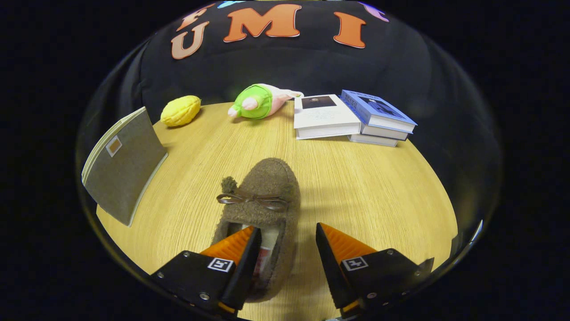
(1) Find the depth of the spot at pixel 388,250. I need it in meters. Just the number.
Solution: 0.066
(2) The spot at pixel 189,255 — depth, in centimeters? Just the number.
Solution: 6.1
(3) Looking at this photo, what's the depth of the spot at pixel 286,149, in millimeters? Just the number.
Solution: 328
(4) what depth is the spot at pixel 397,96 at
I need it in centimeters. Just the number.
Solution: 50.1
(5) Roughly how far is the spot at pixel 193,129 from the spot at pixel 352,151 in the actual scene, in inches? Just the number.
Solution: 19.4
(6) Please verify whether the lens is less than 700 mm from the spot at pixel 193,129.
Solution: yes
